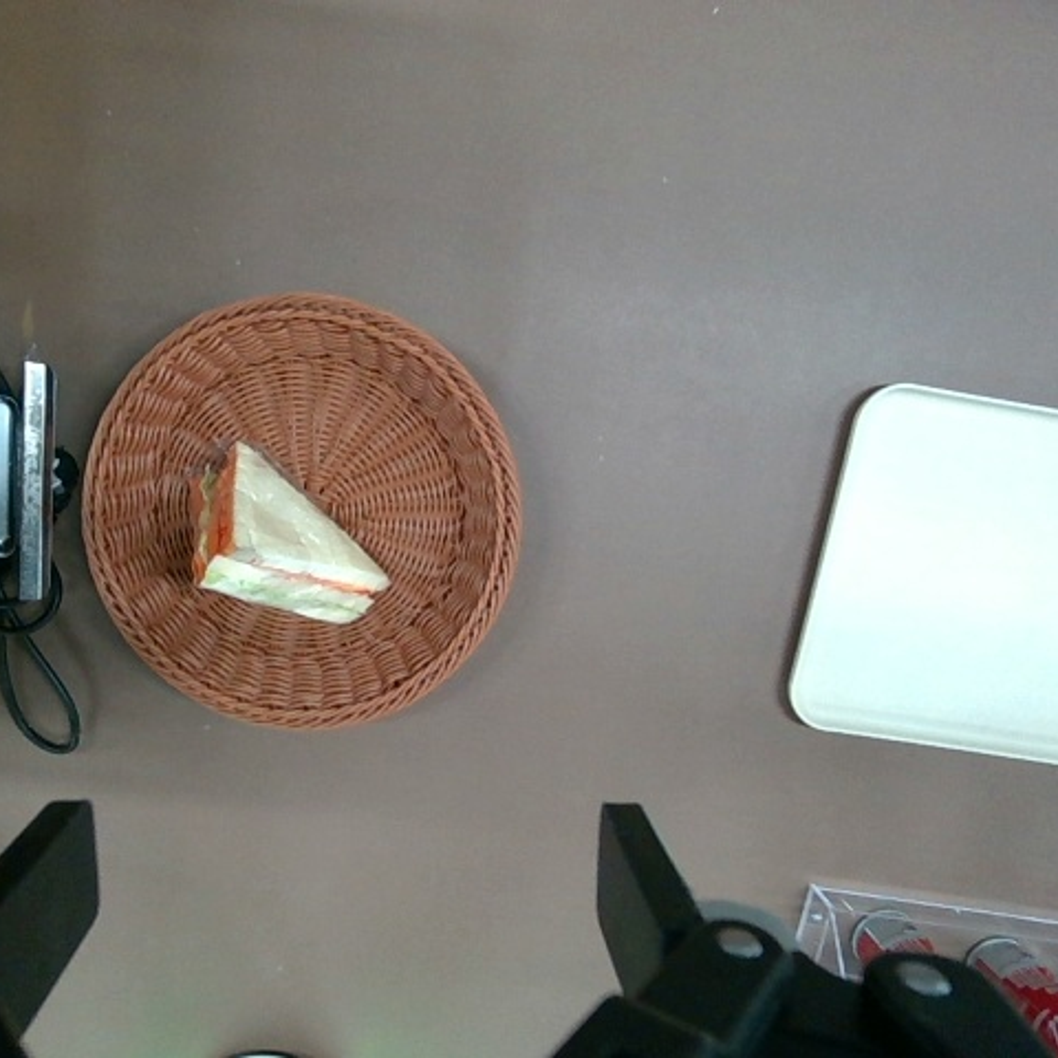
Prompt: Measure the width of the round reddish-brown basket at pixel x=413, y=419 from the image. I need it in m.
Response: ~0.291 m

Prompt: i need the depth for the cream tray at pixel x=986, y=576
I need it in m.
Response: ~0.640 m

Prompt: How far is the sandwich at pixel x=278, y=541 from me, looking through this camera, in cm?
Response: ~52.2 cm

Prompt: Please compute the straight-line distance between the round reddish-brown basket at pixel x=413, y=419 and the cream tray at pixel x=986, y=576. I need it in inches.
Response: ~17.6 in

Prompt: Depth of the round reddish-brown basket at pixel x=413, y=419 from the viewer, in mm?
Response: ~596 mm

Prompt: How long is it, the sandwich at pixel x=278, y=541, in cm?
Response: ~13.1 cm

